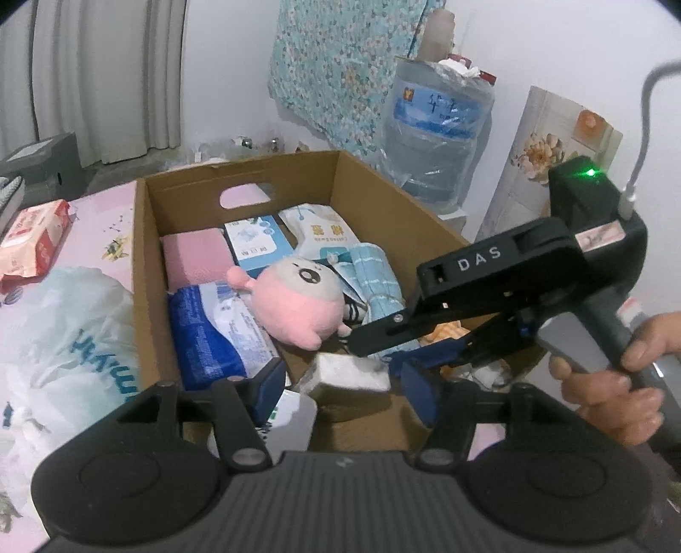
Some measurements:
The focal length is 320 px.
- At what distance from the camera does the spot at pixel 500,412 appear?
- I'd estimate 8.4 cm.
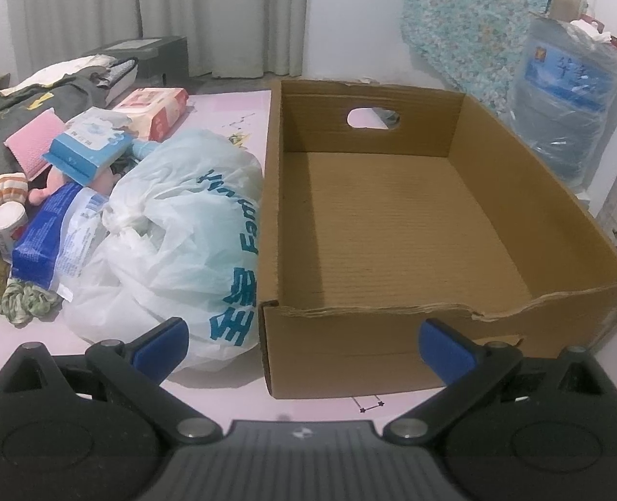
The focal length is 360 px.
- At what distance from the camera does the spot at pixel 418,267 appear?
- I'd estimate 35.4 cm.
